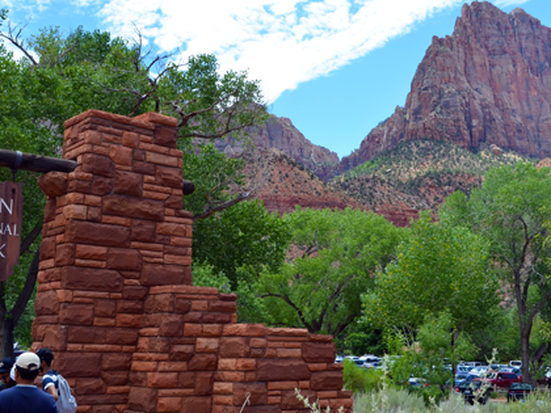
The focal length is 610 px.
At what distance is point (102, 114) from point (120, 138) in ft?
1.25

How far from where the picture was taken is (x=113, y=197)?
318 inches

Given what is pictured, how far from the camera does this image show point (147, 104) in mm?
18644

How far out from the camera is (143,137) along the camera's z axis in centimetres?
845

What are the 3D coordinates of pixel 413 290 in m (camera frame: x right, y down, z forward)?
(5.46, 3.31, 23.85)

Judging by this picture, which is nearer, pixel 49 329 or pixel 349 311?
pixel 49 329

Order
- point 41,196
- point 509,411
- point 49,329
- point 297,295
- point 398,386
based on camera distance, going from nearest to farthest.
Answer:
point 49,329
point 509,411
point 41,196
point 398,386
point 297,295

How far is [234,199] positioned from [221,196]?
172 cm

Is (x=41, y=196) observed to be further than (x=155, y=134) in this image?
Yes

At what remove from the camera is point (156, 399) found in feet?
24.4

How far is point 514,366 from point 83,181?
46.3 metres

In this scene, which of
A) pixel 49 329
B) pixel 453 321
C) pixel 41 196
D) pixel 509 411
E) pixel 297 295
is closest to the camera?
pixel 49 329

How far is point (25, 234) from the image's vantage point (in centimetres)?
1696

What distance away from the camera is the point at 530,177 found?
110ft

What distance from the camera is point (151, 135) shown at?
854 cm

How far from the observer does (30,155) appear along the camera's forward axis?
26.6 feet

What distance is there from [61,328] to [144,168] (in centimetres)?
235

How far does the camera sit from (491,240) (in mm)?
31721

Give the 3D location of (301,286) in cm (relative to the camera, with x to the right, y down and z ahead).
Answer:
(144, 448, 3423)

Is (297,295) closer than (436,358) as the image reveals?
No

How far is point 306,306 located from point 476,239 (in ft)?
36.2

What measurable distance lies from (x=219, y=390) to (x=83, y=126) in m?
3.84

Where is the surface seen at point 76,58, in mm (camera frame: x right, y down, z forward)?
(-8051, -6018, 24771)
